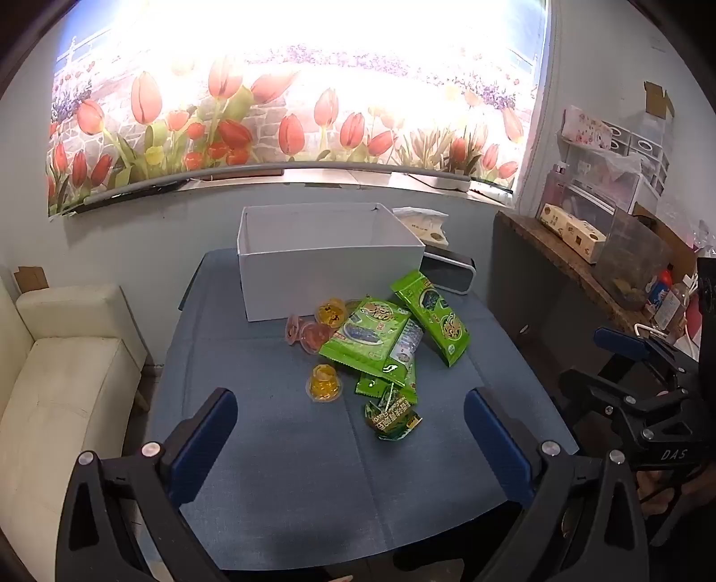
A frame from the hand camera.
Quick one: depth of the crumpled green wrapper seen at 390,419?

About 28.0 centimetres.

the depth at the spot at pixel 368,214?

About 57.1 centimetres.

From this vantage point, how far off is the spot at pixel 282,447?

About 26.8 centimetres.

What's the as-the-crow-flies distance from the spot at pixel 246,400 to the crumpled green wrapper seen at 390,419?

About 17.3 centimetres.

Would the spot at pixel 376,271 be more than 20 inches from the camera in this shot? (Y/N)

N.

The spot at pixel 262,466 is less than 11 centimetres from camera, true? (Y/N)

N.

